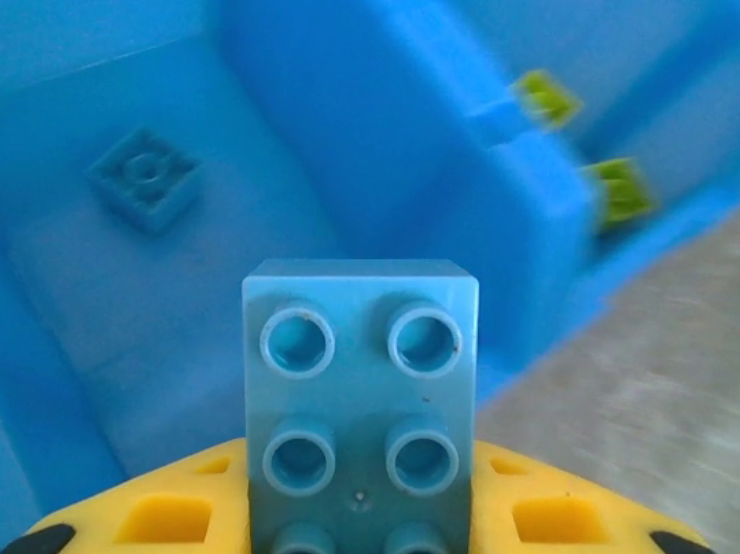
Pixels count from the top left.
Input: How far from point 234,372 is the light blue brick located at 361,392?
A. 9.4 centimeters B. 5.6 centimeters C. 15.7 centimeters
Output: C.
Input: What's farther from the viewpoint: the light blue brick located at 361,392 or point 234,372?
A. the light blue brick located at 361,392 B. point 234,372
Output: B.
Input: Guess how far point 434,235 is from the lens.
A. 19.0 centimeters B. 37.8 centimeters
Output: A.
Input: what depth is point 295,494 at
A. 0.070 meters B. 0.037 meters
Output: A.
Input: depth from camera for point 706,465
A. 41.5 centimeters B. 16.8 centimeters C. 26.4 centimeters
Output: C.
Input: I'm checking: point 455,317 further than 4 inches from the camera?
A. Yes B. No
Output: B.
